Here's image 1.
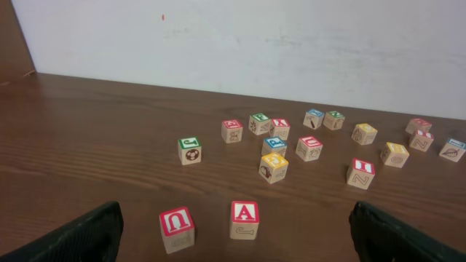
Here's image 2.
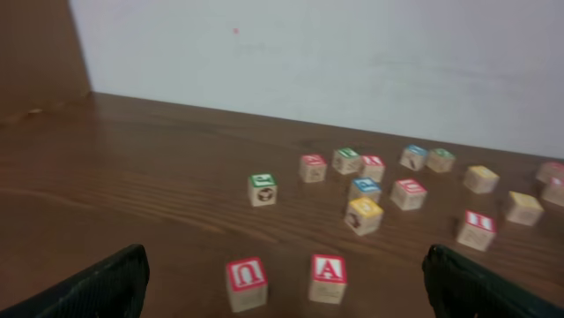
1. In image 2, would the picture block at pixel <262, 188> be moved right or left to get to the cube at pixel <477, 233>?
right
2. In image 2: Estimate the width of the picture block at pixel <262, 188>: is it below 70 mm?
yes
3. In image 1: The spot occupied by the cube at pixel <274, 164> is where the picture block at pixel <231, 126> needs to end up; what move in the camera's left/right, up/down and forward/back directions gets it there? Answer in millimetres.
62 mm right, 55 mm down, 76 mm back
